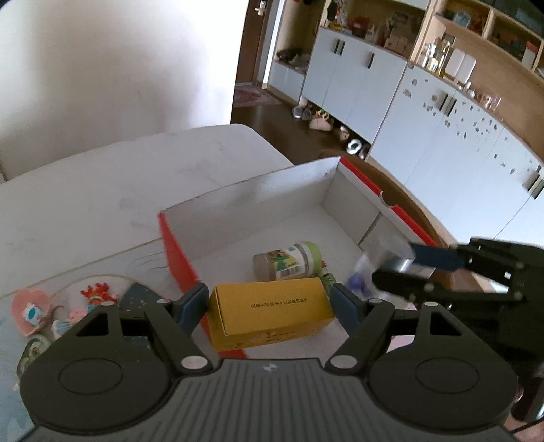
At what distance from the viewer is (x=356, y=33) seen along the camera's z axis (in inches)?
68.65

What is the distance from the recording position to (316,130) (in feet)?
7.473

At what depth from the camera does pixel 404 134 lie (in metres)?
1.606

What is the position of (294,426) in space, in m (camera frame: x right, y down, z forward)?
(0.005, 0.040, 0.040)

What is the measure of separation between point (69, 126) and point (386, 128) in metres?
2.035

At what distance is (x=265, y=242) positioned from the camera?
0.366m

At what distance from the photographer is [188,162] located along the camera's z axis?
1.508 ft

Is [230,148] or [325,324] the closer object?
[325,324]

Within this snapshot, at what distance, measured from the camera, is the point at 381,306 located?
9.4 centimetres

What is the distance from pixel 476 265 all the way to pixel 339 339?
0.628 ft

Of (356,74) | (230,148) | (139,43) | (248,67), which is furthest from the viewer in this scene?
(248,67)

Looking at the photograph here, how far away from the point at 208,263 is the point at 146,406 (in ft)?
0.953

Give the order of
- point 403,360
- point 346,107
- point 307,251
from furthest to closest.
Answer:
point 346,107 → point 307,251 → point 403,360

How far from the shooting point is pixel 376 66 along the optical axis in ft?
5.089

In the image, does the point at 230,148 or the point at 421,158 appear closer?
the point at 230,148

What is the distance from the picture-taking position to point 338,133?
2.178m

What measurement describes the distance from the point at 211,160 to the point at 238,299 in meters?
0.398

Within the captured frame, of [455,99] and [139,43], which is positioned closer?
[139,43]

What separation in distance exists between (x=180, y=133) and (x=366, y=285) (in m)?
0.497

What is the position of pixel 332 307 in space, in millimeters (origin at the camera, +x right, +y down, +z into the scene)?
(34, 43, 130)

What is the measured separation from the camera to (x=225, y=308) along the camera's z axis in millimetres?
120

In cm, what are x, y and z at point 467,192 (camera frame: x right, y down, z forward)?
(134.8, -24.2, 133.2)

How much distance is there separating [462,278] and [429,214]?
560mm
